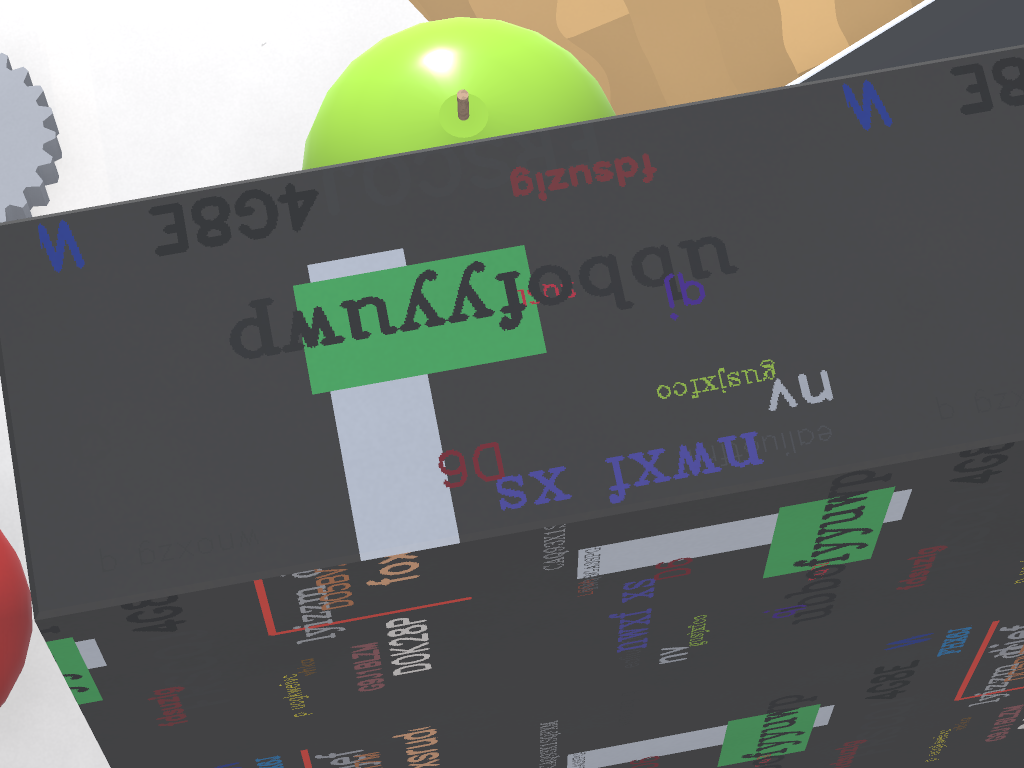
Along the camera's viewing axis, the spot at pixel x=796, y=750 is 544 millimetres out.
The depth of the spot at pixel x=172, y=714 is 448 millimetres.
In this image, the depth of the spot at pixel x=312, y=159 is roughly 690 millimetres.
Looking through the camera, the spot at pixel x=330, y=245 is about 413 millimetres away.
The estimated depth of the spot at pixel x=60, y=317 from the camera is 410 millimetres.
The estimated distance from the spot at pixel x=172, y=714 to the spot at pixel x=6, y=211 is 305 millimetres.
